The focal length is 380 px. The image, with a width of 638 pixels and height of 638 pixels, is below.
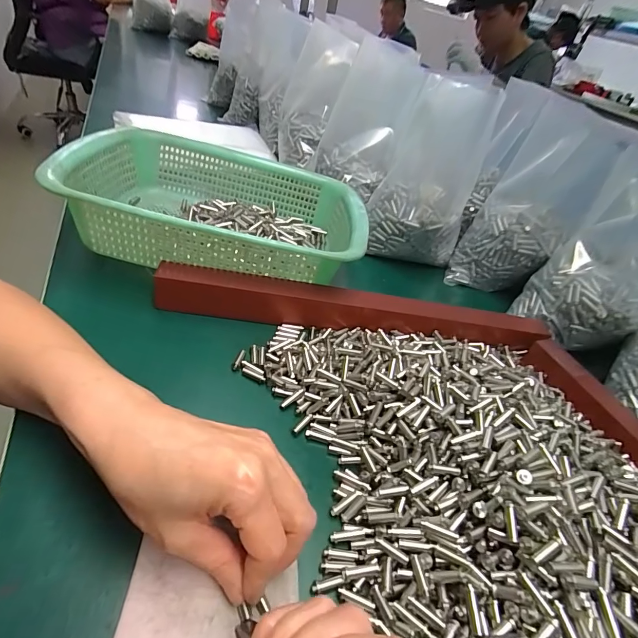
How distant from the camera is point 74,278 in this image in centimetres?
34.4

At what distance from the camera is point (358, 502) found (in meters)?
0.24

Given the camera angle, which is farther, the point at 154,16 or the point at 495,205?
the point at 154,16

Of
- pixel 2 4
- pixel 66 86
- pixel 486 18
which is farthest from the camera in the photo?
pixel 66 86

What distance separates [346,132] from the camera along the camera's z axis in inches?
24.29

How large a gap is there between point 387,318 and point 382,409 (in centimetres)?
11.6

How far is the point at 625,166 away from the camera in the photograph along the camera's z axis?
15.19 inches

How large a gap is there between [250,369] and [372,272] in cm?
27.3

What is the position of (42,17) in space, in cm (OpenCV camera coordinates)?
(-131.6, -143.4, 178.6)

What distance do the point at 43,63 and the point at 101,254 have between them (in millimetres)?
2314

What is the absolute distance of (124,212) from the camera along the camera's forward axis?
1.034ft

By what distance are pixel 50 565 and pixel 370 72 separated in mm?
629

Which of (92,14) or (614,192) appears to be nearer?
(614,192)

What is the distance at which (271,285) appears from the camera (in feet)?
1.17

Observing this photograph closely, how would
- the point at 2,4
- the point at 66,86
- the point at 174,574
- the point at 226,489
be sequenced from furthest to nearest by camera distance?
1. the point at 66,86
2. the point at 2,4
3. the point at 174,574
4. the point at 226,489

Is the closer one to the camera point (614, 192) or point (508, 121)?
point (614, 192)

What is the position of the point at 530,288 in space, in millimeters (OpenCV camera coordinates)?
(255, -37, 454)

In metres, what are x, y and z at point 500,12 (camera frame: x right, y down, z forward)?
(0.590, -0.998, 1.220)

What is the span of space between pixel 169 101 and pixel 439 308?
1.43m

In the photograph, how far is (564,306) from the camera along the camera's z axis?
1.337 feet

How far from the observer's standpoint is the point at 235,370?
1.030ft

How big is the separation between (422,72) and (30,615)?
2.041 ft

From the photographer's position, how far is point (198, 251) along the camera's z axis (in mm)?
344
